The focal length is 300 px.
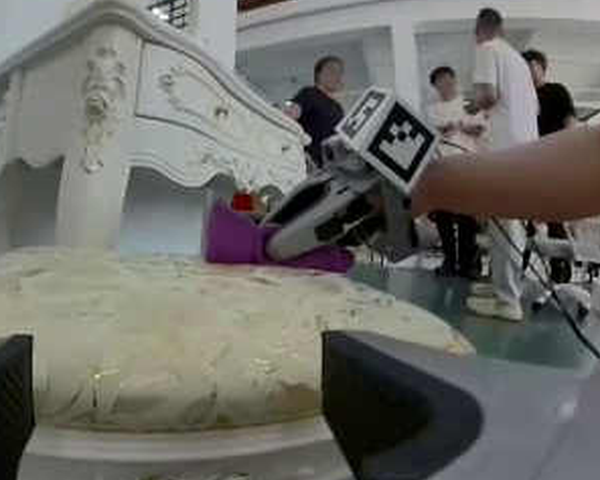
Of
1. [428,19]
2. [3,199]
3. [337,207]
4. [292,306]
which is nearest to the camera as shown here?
[292,306]

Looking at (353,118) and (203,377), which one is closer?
(203,377)

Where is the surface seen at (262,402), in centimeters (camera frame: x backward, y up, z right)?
(-12.4, -6.7, -1.2)

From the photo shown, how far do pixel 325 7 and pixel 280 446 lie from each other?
3.73m

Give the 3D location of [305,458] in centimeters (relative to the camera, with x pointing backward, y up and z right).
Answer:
(-14.3, -10.7, 0.9)

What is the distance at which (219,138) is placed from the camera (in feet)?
1.87

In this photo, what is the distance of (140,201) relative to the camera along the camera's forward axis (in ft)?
3.01

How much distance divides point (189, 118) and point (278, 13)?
3460 mm

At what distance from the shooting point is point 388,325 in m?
0.19

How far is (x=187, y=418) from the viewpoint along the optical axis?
0.11 m

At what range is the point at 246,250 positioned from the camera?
0.29 m

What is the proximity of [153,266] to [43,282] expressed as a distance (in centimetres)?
9.6

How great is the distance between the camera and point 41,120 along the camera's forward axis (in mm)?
357

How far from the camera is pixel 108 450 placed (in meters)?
0.09

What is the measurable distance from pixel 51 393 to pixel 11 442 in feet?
0.08

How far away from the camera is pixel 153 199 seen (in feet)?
3.20

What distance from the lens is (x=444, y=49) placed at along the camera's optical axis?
3.11 metres

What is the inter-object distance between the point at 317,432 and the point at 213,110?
21.11 inches

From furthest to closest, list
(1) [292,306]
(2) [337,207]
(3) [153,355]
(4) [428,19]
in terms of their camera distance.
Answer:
(4) [428,19], (2) [337,207], (1) [292,306], (3) [153,355]

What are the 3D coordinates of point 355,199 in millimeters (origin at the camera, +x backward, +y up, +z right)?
(-292, 36, 52)

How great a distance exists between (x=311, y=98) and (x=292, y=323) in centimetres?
191.2

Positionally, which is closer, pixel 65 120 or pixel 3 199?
pixel 65 120
